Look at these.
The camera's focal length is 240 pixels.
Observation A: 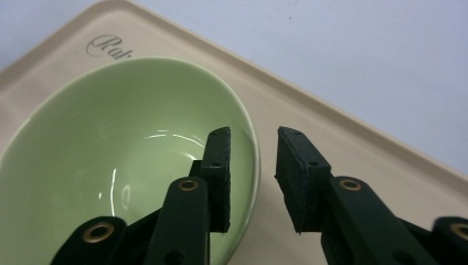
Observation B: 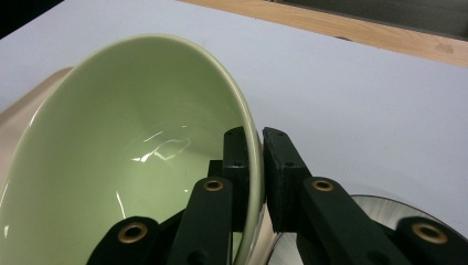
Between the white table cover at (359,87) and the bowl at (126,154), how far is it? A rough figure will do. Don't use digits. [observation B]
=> two hundred eighty-eight millimetres
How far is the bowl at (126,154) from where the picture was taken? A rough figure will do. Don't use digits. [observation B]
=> one hundred thirty-nine millimetres
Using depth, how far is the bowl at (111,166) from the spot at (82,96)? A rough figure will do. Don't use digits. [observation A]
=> forty-seven millimetres
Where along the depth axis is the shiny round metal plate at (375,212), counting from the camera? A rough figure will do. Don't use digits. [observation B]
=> two hundred seven millimetres
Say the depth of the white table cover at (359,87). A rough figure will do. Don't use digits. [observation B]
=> three hundred six millimetres
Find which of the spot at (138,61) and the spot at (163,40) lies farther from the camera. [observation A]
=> the spot at (163,40)
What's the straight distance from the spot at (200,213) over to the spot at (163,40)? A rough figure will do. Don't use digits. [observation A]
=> two hundred six millimetres
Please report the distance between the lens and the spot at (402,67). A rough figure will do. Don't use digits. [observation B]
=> three hundred twenty millimetres
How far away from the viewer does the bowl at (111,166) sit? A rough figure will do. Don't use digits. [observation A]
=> one hundred forty-one millimetres
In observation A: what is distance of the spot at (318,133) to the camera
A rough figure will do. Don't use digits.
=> one hundred sixty-two millimetres
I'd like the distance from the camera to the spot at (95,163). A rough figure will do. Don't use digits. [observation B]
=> one hundred twenty-nine millimetres
